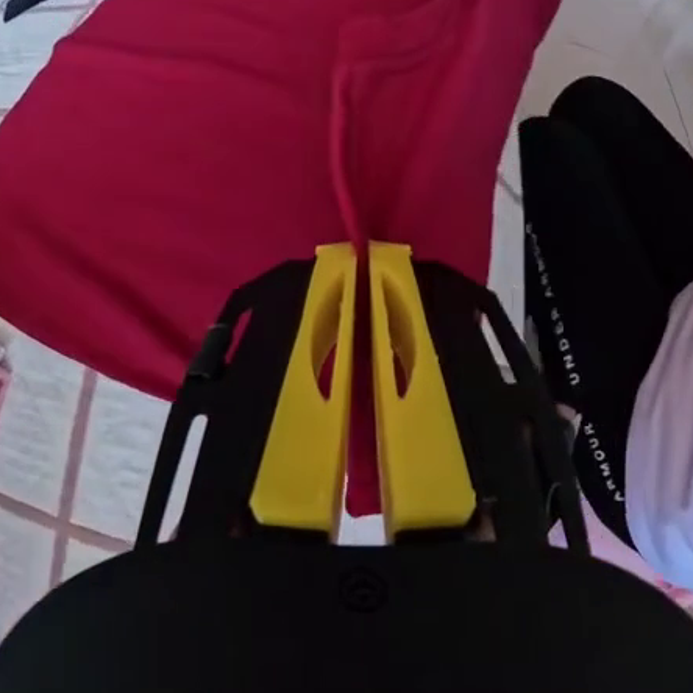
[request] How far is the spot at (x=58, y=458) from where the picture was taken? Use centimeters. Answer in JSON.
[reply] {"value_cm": 30.9}
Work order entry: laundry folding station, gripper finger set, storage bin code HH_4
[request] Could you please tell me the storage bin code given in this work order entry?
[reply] The storage bin code is HH_4.
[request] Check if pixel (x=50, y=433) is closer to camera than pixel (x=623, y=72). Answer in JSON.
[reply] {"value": true}
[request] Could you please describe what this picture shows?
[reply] A black gripper with yellow fingers is holding a piece of red fabric above a light surface with a grid of lines, with black and pale clothing lying to the right.
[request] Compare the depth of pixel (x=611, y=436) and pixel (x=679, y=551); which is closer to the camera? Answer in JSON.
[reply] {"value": "pixel (x=679, y=551)"}
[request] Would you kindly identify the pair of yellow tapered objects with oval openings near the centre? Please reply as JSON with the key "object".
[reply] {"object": "gripper fingers"}
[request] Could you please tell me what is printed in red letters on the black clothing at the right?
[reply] The lettering is white: "UNDER ARMOUR".
